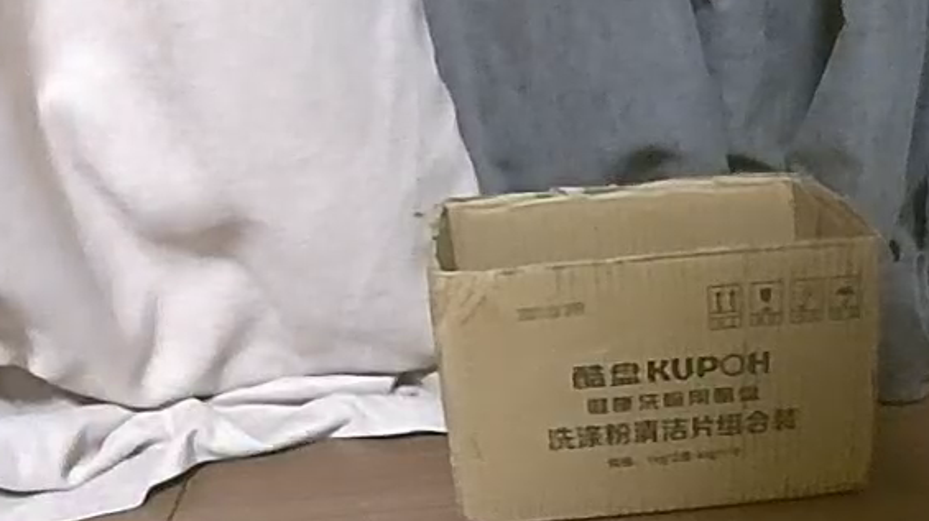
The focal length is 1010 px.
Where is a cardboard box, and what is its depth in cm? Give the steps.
Location: (674, 344)
Edge pixels: (441, 366), (875, 326)
Size in the image = sqrt((875 - 441)^2 + (366 - 326)^2) = 436 px
True size: about 22.5 cm
Distance = focal length * true size / size in the image = 1010 * 22.5 / 436 = 52.1 cm
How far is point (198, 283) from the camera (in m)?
0.653
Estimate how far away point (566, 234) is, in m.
0.618
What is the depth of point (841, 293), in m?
0.479
